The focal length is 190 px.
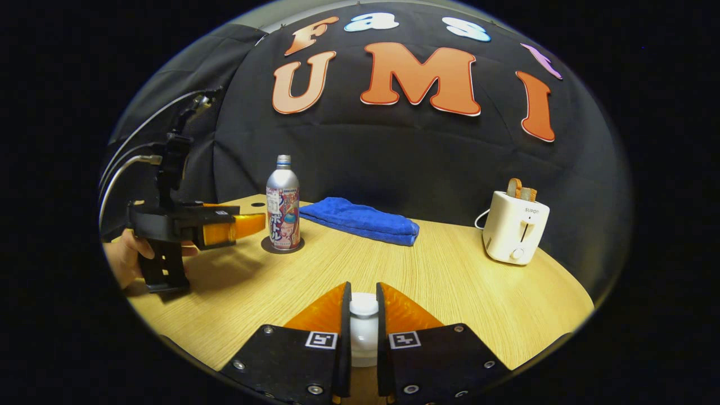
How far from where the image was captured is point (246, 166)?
2.338 ft

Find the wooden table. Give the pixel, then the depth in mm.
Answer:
[450, 281], 274 mm

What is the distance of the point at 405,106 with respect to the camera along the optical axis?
0.442m

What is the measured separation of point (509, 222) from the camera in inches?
11.22

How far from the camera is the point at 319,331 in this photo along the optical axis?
0.249ft

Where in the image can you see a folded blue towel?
(360, 220)

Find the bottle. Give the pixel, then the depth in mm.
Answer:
(282, 205), 313 mm

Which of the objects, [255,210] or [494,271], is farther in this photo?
[255,210]

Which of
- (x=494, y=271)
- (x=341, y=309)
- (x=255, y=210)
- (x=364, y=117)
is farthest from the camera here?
(x=255, y=210)

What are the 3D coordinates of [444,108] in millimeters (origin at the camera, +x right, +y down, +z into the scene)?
(240, -323, 403)

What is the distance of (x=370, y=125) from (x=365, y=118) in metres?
0.032

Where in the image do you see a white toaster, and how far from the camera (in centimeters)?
(514, 228), 27.3 centimeters

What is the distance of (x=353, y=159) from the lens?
56.1 cm

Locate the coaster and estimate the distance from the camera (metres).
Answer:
(283, 251), 0.341 metres

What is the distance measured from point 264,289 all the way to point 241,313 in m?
0.066

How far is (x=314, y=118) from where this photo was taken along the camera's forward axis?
0.541 m

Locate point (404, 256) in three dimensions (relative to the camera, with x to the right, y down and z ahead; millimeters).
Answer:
(92, 122, 366)

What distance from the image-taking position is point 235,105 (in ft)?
1.982

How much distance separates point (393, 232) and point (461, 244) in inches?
7.72

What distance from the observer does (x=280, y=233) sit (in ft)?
1.093

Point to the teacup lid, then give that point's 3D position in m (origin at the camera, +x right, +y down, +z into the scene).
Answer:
[364, 332], at (0.002, 0.087, 0.085)

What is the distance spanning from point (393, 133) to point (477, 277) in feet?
1.572

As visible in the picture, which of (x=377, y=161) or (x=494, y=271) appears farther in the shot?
(x=377, y=161)
